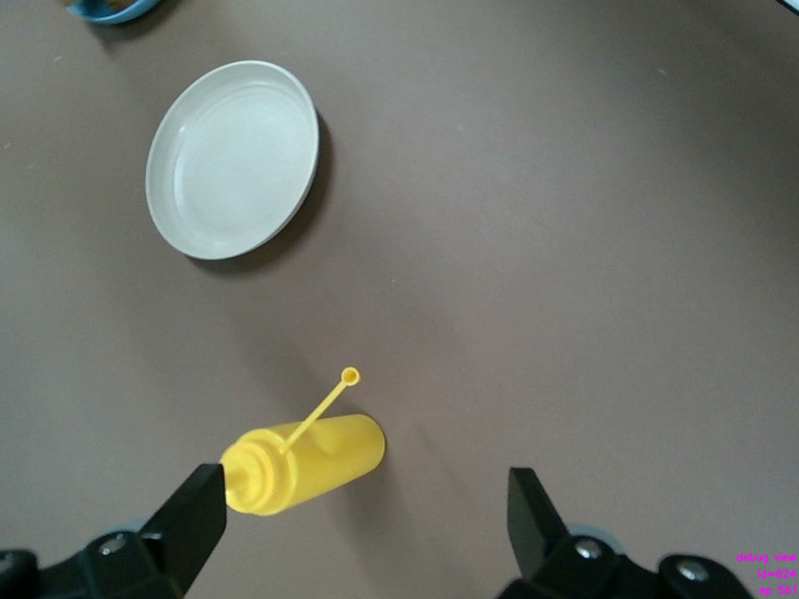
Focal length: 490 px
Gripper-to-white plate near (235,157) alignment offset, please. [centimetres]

left by 15.3 and up by 16.6

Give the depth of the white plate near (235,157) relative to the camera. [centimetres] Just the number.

48.2

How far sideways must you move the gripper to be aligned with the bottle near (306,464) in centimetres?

left by 4.4

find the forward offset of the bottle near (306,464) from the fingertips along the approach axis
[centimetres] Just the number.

11.4

